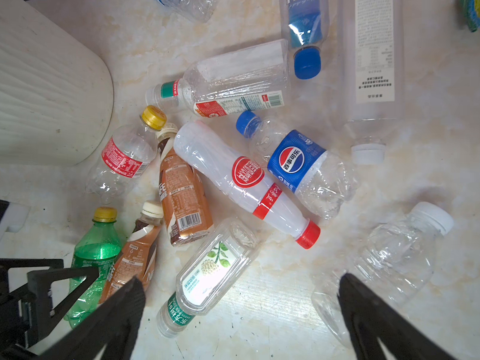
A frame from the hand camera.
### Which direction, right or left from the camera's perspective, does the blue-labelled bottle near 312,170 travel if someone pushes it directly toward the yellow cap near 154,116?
left

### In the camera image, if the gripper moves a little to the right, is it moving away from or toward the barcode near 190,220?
away from

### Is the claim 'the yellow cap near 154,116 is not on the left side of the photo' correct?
no

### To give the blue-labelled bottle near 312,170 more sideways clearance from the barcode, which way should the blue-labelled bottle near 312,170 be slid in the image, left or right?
right

